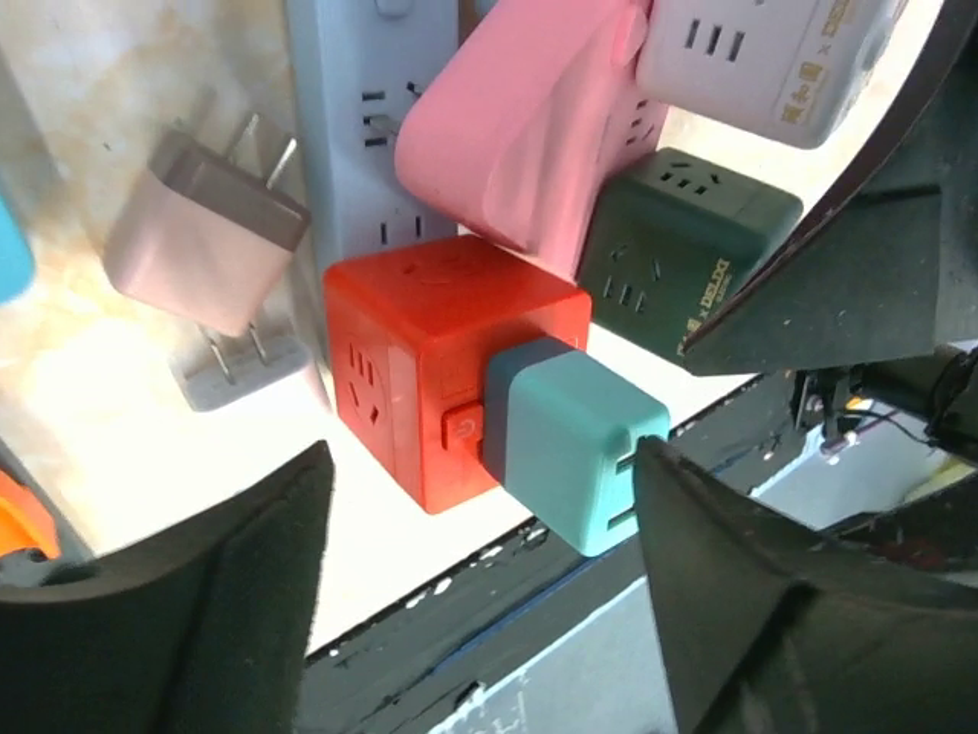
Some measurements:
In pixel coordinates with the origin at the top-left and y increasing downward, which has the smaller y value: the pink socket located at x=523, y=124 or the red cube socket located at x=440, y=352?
the pink socket
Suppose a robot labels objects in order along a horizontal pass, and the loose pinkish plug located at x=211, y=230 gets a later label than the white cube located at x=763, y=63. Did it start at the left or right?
right
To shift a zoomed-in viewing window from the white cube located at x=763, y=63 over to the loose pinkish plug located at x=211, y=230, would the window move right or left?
left
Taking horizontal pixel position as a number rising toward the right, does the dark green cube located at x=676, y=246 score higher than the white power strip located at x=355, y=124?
yes
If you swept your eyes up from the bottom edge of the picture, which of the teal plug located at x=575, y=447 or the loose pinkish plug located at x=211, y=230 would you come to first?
the teal plug
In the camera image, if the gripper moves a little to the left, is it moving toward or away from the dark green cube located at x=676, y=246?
away from
